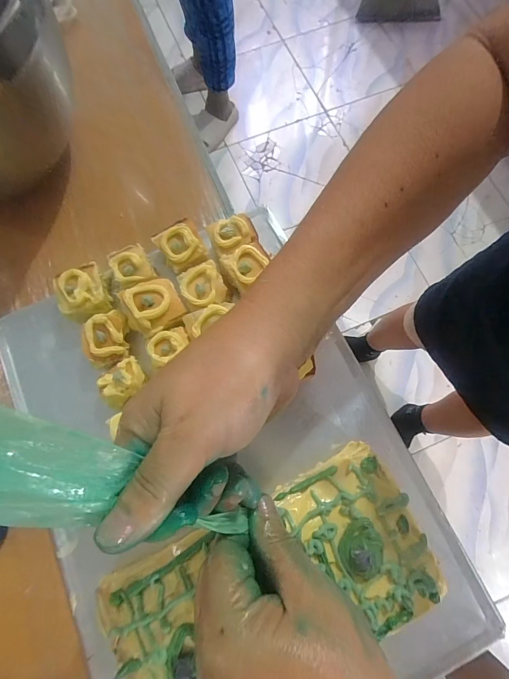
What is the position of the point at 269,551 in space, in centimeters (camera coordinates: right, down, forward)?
(0.7, 9.9, 15.9)

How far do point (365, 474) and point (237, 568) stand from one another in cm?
11.2

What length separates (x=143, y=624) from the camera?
196 millimetres

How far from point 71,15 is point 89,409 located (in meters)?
0.424

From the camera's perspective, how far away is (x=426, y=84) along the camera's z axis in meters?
0.174

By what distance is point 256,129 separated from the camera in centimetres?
127.6

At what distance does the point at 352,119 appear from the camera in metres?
1.268

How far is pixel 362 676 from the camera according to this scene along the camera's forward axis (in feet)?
0.387

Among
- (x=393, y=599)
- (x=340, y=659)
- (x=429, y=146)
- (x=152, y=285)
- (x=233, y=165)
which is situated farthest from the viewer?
(x=233, y=165)

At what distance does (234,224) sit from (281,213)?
3.235ft

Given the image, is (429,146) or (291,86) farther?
(291,86)

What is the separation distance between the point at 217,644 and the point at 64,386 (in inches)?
8.61

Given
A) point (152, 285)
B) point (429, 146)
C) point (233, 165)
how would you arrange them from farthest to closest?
point (233, 165), point (152, 285), point (429, 146)

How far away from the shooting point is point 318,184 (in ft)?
3.961

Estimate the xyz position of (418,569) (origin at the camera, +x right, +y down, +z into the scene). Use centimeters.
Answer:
(9.9, 13.8, 20.5)

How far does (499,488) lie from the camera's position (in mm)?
980

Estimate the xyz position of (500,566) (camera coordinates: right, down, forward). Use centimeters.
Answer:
(67.9, 62.5, 93.9)

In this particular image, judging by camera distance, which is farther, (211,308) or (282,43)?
(282,43)

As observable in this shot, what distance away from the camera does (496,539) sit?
37.66 inches

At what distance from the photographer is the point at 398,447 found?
9.89 inches

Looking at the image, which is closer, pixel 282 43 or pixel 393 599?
pixel 393 599

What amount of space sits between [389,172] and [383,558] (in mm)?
220

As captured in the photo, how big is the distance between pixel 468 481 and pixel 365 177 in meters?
1.098
